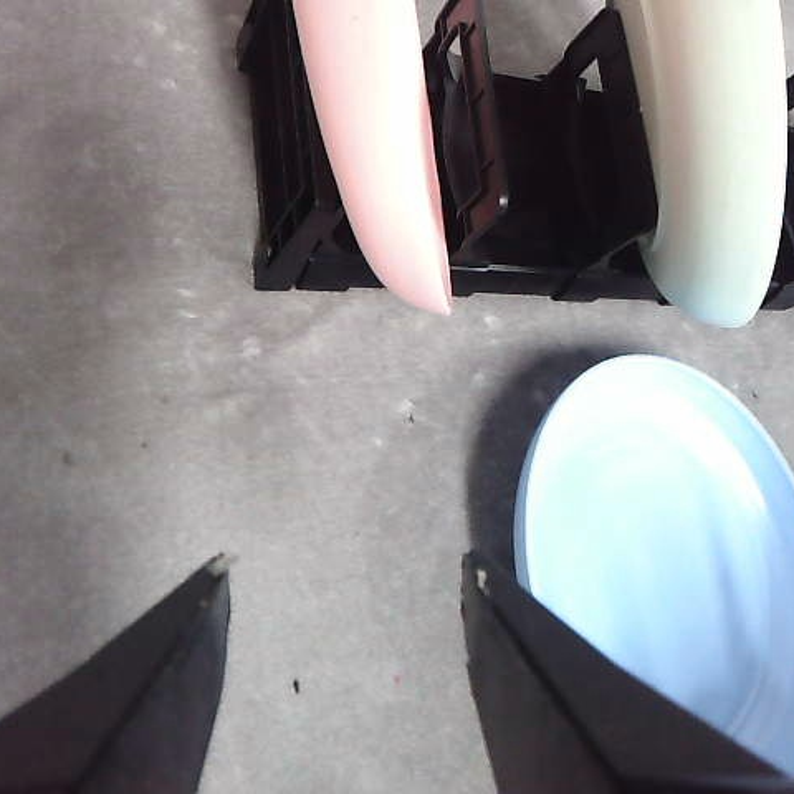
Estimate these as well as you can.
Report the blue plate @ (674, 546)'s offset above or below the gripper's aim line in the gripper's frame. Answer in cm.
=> 13.1 cm down
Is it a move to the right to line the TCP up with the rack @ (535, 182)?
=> yes
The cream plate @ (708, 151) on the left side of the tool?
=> no
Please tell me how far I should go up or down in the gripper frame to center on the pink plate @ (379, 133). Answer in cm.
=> 6.7 cm up
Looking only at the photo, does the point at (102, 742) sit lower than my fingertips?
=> yes
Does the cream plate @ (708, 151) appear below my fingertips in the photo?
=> no
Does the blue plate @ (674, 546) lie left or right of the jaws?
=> right
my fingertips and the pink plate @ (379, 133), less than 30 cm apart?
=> yes
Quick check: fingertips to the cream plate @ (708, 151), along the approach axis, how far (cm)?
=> 16.5 cm
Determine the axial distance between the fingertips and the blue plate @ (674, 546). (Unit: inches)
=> 8.8 in
